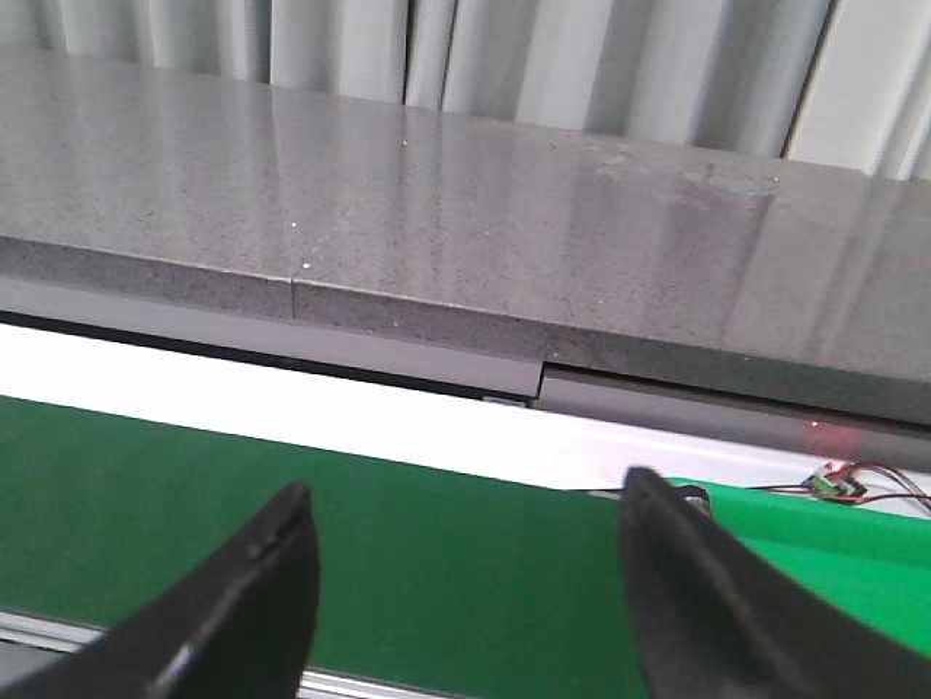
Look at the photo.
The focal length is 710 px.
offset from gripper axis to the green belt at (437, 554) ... Left by 16 mm, then down by 182 mm
